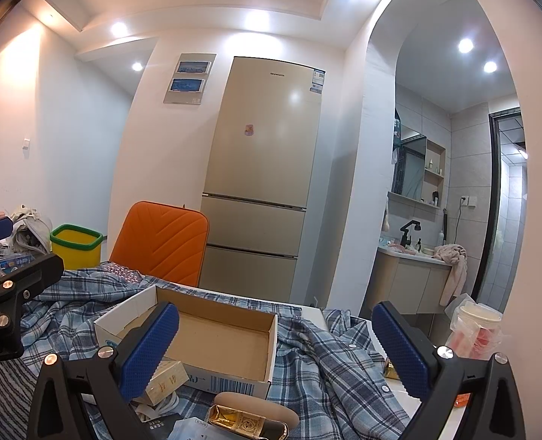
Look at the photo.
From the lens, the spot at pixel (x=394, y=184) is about 166.5cm away.
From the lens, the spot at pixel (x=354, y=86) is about 134.1cm away.
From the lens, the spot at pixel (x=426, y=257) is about 129.1cm away.
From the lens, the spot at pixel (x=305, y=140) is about 112.4cm away.
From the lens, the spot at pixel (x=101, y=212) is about 283.8cm away.
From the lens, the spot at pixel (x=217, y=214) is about 111.8cm away.
